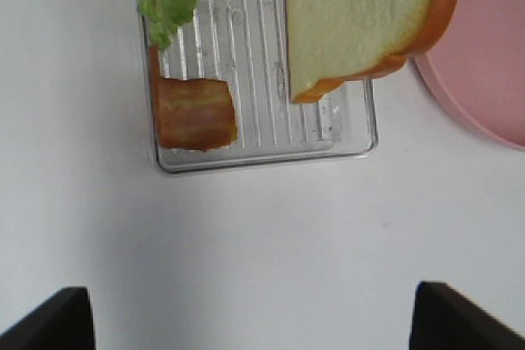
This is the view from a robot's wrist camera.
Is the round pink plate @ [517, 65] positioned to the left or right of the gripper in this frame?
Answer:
Right.
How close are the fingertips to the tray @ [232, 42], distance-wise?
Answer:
About 26.6 centimeters.
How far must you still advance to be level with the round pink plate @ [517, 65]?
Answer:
About 30.8 centimeters.
